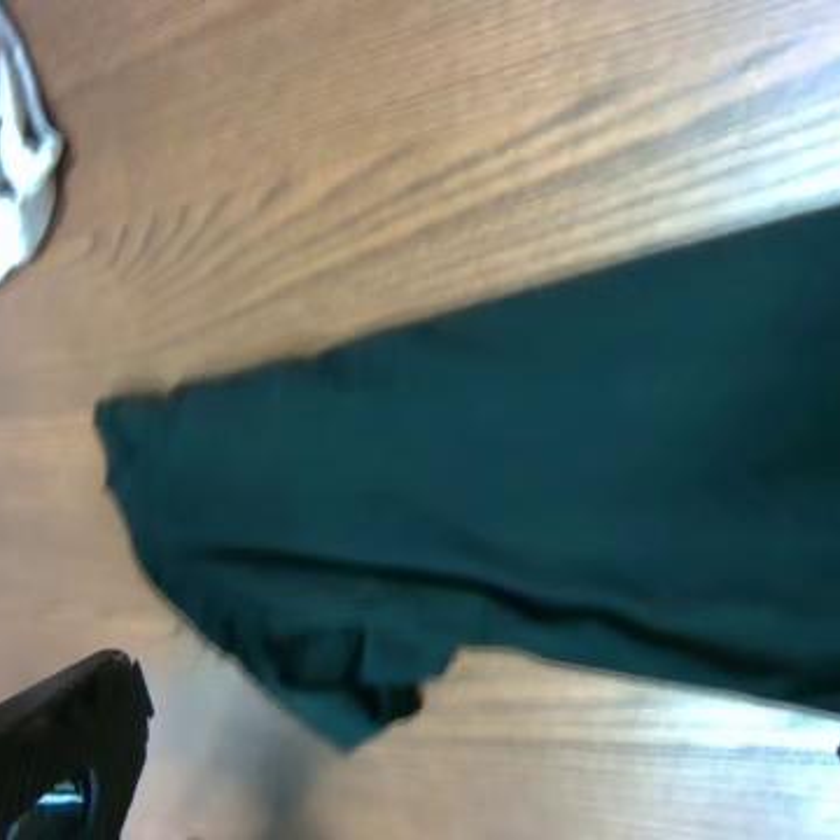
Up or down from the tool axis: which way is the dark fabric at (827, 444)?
down
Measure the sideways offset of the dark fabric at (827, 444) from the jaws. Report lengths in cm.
right: 13.1
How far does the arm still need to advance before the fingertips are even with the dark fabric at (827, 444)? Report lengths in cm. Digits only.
20.1
